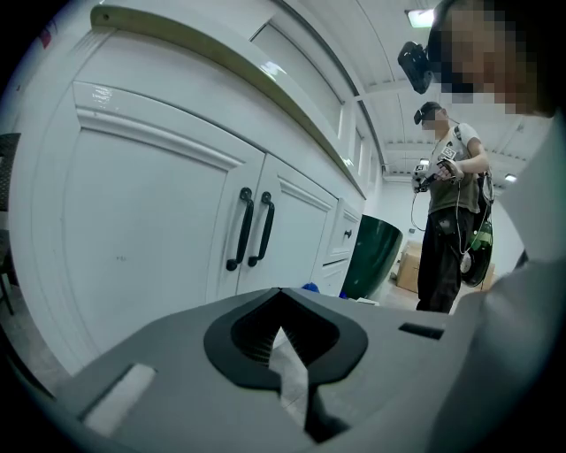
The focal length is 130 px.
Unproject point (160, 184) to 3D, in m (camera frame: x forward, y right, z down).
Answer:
(0.113, -0.132, -0.043)

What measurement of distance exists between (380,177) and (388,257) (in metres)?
3.80

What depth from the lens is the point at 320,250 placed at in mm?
381

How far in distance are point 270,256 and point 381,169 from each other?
4.72 meters

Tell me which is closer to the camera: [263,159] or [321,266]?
[263,159]

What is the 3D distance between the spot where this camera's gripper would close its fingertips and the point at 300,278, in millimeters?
247

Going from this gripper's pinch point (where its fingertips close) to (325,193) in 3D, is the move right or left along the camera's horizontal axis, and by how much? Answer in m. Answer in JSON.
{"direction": "right", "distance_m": 0.105}

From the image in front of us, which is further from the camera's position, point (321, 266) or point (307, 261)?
point (321, 266)

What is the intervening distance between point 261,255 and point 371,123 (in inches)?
126.87

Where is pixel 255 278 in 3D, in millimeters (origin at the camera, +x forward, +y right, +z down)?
(228, -48, 98)

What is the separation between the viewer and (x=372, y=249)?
75.8cm

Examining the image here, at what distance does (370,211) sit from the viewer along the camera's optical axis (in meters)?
3.12

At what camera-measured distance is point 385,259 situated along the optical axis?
0.77m

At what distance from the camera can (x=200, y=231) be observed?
0.508 feet

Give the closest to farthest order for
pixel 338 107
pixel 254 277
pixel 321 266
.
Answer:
1. pixel 254 277
2. pixel 321 266
3. pixel 338 107

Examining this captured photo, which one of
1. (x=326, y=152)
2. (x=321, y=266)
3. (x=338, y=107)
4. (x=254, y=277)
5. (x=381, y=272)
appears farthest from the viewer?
(x=338, y=107)

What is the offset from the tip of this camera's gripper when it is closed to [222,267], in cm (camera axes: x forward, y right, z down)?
(7.0, -9.4, 1.1)

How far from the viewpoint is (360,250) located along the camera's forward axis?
78.6 centimetres

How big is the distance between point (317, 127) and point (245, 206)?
0.710ft

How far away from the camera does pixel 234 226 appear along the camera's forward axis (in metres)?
0.18

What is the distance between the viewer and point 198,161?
0.14 m

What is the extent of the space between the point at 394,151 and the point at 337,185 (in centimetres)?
381.0

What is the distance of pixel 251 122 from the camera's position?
166 millimetres

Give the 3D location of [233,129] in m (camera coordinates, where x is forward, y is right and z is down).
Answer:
(0.151, -0.064, -0.126)

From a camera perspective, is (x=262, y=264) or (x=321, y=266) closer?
(x=262, y=264)

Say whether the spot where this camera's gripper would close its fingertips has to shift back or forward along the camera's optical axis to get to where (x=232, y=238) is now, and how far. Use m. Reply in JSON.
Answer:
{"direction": "forward", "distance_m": 0.074}

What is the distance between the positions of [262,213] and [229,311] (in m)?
0.16
